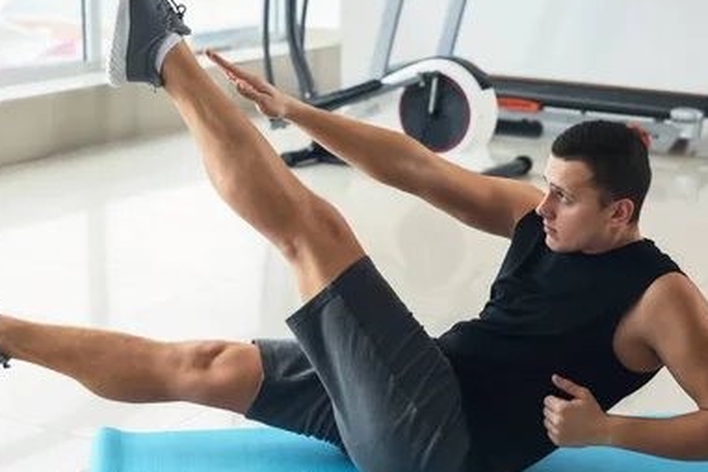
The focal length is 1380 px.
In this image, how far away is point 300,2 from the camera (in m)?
8.00

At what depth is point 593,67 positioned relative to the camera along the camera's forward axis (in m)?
7.52

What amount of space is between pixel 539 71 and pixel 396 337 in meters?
5.54

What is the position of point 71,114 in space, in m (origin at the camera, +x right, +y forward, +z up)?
(-1.27, 6.15, 0.55)

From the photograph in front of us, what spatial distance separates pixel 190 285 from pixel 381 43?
2.43m

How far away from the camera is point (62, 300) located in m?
3.82

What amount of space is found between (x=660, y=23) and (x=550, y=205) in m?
5.36

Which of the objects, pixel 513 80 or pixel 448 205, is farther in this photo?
pixel 513 80

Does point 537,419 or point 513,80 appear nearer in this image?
point 537,419

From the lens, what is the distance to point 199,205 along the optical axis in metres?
5.15

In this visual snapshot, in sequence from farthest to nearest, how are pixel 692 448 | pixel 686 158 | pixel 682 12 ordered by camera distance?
pixel 682 12 → pixel 686 158 → pixel 692 448

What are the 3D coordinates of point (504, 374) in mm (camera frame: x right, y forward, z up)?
(256, 2349, -235)

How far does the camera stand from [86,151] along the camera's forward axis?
616cm

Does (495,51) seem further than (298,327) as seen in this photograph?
Yes

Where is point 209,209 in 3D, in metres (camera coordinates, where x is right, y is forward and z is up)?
(-0.54, 5.09, 0.10)

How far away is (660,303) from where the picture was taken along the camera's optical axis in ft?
7.17

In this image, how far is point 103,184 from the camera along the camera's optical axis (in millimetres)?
5438

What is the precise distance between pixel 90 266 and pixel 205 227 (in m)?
0.65

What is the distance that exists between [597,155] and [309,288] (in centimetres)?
52

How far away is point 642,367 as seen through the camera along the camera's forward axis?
2.30 m

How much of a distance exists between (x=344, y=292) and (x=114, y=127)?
4.34 m

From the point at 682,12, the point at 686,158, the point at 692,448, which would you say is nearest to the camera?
the point at 692,448

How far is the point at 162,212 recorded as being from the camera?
16.4 ft
